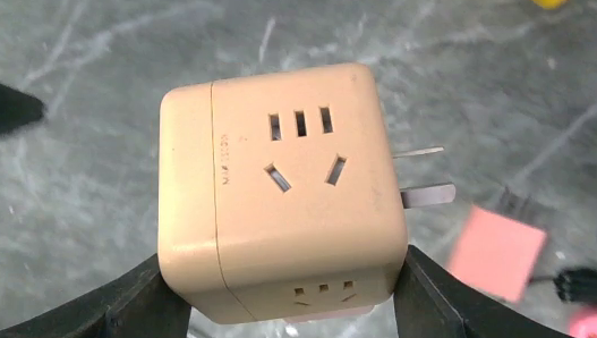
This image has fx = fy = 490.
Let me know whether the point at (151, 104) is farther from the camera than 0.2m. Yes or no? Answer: Yes.
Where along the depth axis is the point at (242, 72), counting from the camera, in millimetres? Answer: Roughly 318mm from the viewpoint.
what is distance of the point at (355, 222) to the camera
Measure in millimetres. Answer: The point at (355, 222) sits about 108mm away.
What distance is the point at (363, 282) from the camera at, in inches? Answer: The camera is 4.8in from the point at (363, 282).
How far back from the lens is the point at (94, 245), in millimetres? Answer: It's roughly 360mm from the lens.
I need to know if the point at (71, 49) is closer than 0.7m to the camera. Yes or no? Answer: Yes.
